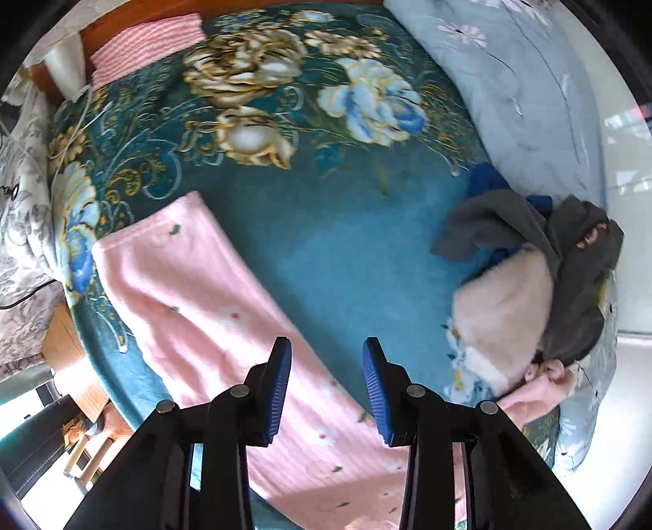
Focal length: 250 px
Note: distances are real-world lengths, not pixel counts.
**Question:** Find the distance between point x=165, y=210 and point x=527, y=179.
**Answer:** ~66.7 centimeters

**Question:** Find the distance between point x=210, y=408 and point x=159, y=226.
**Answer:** ~27.6 centimeters

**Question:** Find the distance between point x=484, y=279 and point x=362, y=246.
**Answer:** ~18.7 centimeters

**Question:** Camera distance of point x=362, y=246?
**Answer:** ~33.4 centimeters

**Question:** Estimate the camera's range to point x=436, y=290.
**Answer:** ~36.5 centimeters

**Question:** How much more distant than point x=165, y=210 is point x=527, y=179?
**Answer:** ~12.5 centimeters

